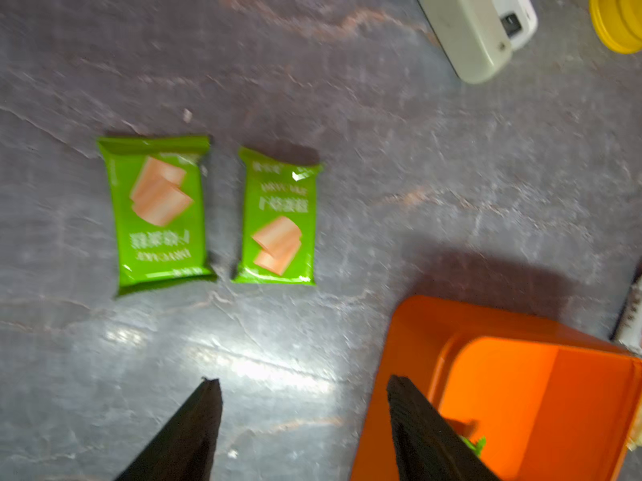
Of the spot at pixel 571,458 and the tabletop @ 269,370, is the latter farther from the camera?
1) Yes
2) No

2)

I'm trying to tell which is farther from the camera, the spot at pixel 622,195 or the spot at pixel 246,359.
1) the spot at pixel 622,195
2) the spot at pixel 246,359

1)

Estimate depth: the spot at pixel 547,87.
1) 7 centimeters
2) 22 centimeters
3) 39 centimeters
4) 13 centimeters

2)

